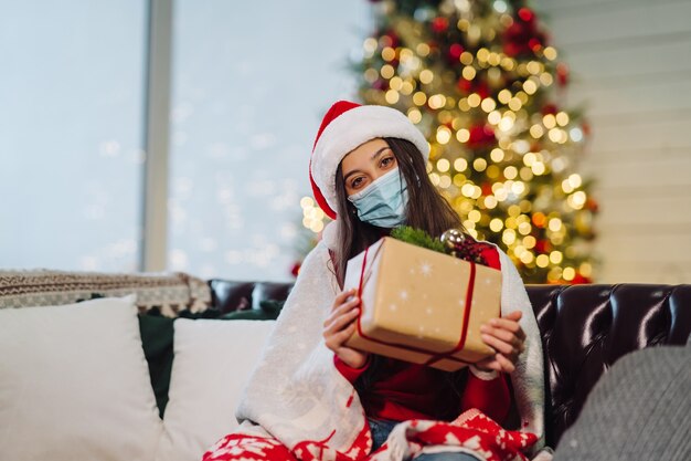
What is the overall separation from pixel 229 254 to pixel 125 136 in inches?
37.3

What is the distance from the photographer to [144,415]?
203 cm

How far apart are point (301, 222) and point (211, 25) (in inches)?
47.4

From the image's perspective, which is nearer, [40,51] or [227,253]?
[40,51]

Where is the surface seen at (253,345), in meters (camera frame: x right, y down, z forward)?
(-0.26, 0.33, 2.13)

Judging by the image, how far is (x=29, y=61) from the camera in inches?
119

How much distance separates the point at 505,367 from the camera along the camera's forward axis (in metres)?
1.32

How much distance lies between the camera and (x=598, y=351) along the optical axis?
5.52 ft

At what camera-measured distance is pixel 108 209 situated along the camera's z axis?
348 cm

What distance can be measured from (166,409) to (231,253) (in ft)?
7.00

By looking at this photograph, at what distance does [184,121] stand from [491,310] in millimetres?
2974

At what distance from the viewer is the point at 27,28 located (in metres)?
3.01

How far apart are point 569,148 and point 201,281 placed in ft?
8.42

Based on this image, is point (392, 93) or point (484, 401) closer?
point (484, 401)

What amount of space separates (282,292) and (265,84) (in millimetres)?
2123

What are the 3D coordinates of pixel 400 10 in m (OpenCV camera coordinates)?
(0.32, -1.28, 4.32)

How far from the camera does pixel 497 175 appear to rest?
398cm

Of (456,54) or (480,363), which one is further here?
(456,54)

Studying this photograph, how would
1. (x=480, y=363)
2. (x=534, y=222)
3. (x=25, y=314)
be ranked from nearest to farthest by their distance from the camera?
(x=480, y=363)
(x=25, y=314)
(x=534, y=222)

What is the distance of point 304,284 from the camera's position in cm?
174

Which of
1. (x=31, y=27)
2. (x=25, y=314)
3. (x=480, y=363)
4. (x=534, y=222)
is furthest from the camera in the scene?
(x=534, y=222)

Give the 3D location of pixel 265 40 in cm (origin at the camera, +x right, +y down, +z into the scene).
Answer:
(-47, -111, 433)

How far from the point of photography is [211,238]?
13.6 ft
